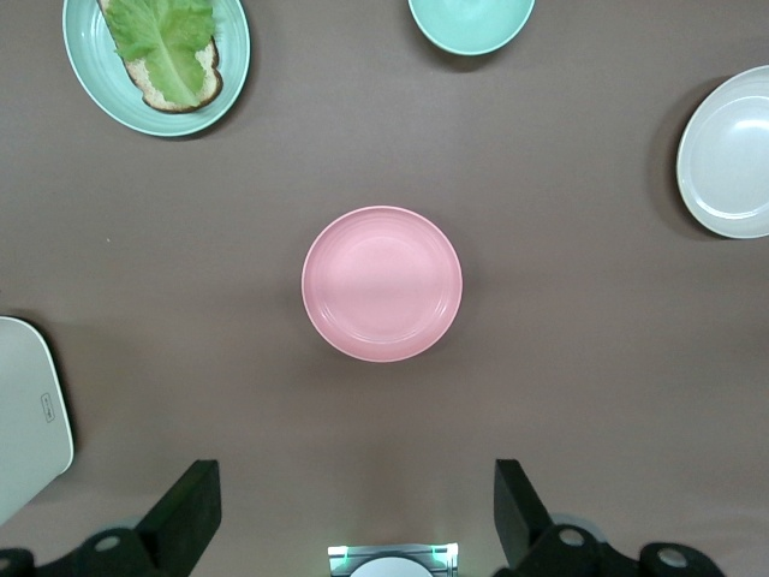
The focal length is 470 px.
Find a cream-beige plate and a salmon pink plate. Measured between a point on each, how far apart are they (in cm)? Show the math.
Cream-beige plate: at (731, 150), depth: about 55.7 cm
Salmon pink plate: at (382, 283), depth: about 59.6 cm
Offset across the image: about 45.0 cm
Depth offset = 59.6 - 55.7 = 3.9 cm
Distance = sqrt(offset across the image^2 + depth offset^2) = sqrt(45.0^2 + 3.9^2) = 45.2 cm
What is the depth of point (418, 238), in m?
0.579
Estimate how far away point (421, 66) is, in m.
0.537
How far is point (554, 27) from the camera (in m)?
0.529
